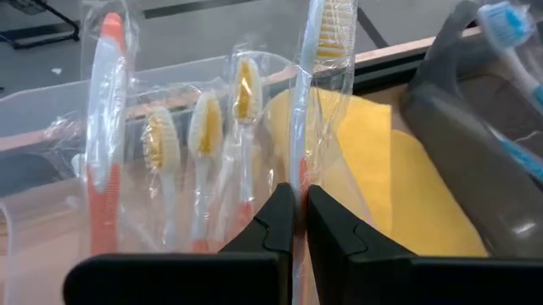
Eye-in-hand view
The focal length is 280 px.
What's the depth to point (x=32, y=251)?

The depth is 0.160 m.

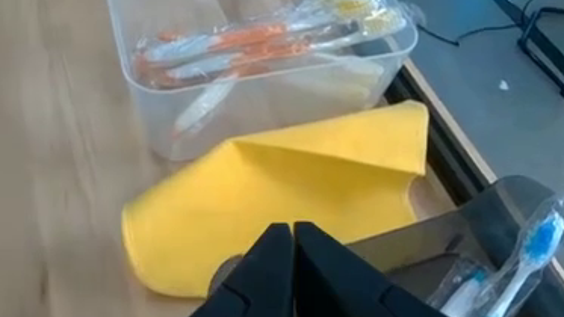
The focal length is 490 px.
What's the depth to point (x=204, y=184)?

The depth is 0.303 m.

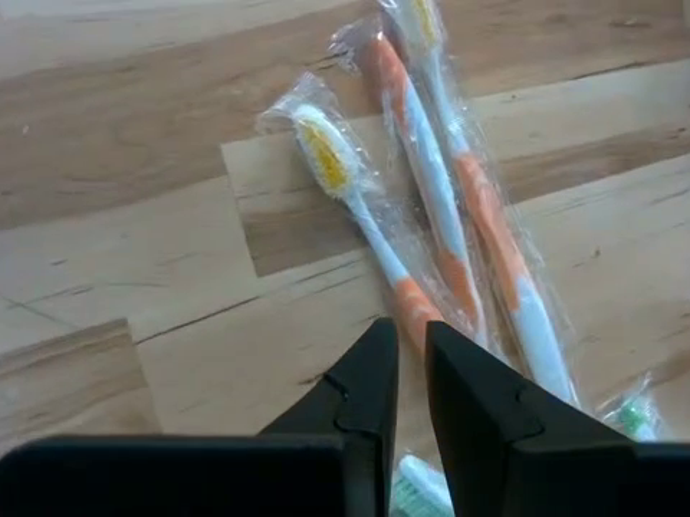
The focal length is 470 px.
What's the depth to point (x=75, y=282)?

The depth is 0.135 m.

